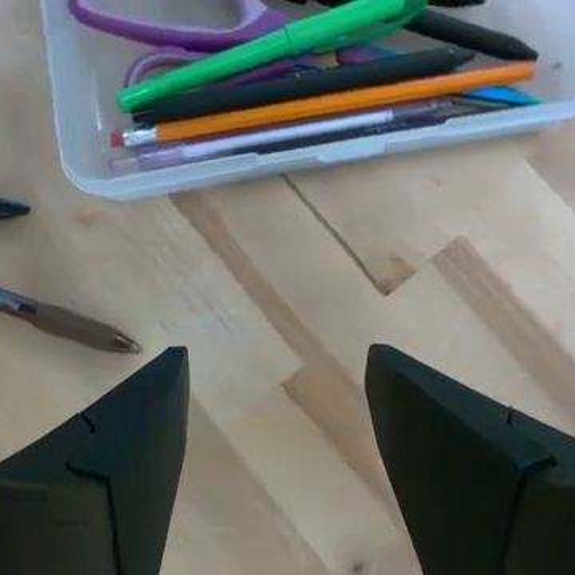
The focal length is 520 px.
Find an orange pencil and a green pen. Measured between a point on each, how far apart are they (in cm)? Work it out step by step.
Orange pencil: pixel (436, 87), depth ≈ 21.9 cm
Green pen: pixel (315, 34), depth ≈ 21.3 cm
Offset in the image plane ≈ 5.6 cm
Depth offset = 21.9 - 21.3 = 0.6 cm
Distance = sqrt(offset in the image plane^2 + depth offset^2) = sqrt(5.6^2 + 0.6^2) = 5.6 cm
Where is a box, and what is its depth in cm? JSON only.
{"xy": [567, 26], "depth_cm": 21.4}
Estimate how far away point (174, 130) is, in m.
0.221
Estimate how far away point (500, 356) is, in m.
0.214
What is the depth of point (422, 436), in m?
0.083
